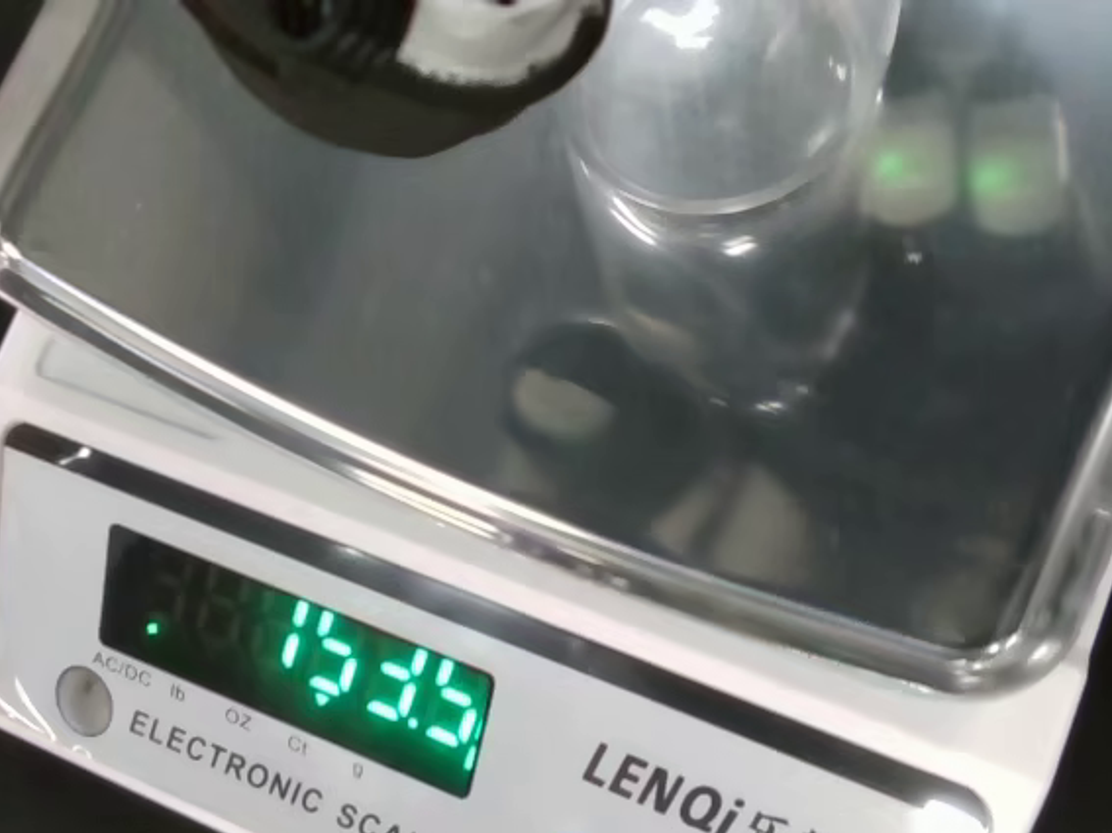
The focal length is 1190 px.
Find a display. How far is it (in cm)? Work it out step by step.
Position in the image: (383, 696)
Edge pixels: (105, 579), (481, 738)
Span in the image = sqrt((481 - 105)^2 + (738 - 579)^2) = 408 px
Real span: about 7.7 cm
Distance from the camera = focal length * real span / span in the image = 1190 * 7.7 / 408 = 22.5 cm
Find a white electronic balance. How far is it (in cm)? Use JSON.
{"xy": [557, 579], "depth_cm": 18.8}
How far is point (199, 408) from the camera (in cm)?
20.6
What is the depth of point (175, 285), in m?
0.194
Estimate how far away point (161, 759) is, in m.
0.229
